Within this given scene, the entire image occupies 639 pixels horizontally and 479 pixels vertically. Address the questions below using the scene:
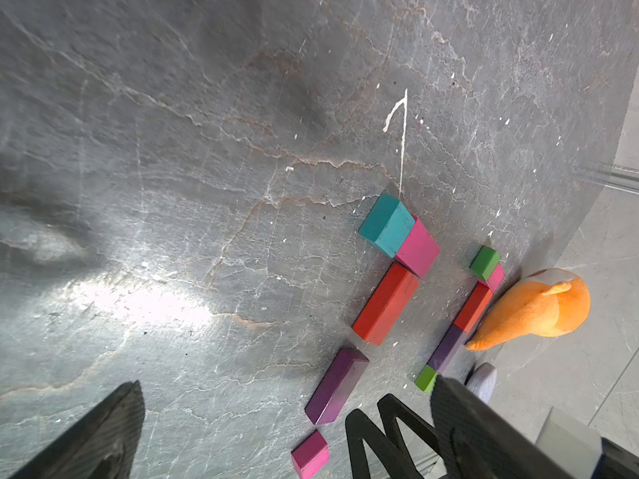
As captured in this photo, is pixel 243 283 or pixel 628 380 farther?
pixel 628 380

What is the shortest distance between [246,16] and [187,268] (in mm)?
95

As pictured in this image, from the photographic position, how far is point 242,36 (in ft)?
0.346

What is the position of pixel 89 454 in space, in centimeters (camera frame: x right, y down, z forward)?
(-5.4, 4.7, 6.7)

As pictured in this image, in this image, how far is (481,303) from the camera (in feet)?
1.341

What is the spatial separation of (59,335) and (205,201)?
2.80 inches

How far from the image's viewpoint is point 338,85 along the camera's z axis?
143mm

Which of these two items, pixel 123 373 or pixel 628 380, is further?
pixel 628 380

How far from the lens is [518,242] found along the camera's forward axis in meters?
0.463

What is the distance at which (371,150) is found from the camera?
17.6 centimetres

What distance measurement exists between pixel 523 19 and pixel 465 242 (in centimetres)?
18.1

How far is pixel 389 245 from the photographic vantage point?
0.201m

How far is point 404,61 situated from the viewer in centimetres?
16.5

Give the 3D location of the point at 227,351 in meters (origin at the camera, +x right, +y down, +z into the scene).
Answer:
(-0.052, 0.058, 0.164)

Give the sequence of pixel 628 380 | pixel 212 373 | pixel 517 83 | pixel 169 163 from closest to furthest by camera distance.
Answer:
pixel 169 163 < pixel 212 373 < pixel 517 83 < pixel 628 380

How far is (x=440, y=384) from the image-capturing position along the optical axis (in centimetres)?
9.9

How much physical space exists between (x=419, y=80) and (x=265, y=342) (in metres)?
0.170

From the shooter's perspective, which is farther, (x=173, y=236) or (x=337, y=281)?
(x=337, y=281)

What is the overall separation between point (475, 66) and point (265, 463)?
313 mm

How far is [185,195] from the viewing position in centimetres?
11.4

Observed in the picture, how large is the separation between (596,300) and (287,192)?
854mm

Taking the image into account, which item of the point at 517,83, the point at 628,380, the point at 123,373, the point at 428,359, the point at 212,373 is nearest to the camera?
the point at 123,373

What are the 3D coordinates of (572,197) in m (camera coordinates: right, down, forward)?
(0.423, -0.068, 0.561)
